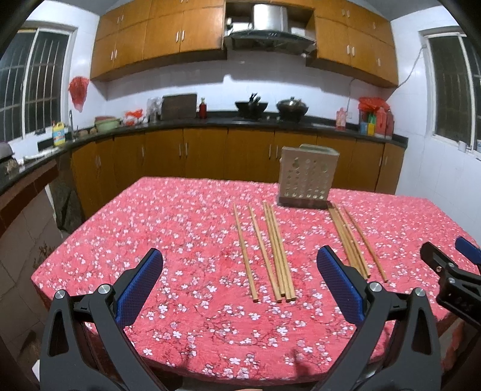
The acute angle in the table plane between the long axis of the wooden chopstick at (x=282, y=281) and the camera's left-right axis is 90°.
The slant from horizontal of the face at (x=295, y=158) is 83°.
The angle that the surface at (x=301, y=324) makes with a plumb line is 90°.
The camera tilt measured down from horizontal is 26°.
